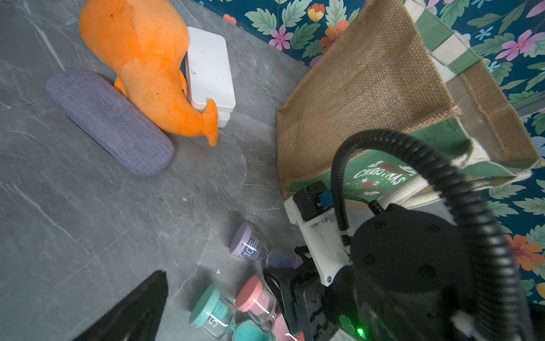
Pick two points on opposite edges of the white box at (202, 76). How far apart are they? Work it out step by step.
Physical size ~ 6.9 cm
Opposite edges: (186, 78), (230, 75)
Size in the image = sqrt((230 - 186)**2 + (78 - 75)**2) = 44 px
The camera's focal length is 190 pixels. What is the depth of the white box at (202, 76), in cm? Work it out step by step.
Distance from the camera = focal length * physical size / size in the image = 190 * 6.9 / 44 = 29.8 cm
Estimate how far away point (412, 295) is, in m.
0.092
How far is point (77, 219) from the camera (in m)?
0.215
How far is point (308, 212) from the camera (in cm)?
18.7
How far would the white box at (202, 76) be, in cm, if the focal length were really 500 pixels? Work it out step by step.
Distance from the camera = focal length * physical size / size in the image = 500 * 6.9 / 44 = 78.4 cm
